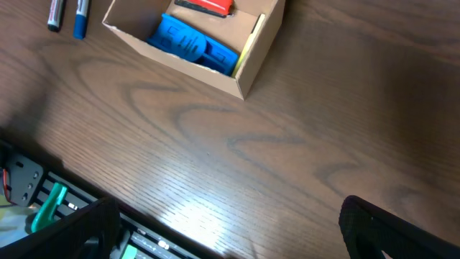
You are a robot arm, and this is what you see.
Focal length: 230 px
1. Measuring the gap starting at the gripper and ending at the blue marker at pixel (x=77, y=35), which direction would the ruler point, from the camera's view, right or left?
Left.
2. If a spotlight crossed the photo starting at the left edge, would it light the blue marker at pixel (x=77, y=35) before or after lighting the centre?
Before.
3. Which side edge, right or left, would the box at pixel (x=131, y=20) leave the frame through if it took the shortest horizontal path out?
Left.
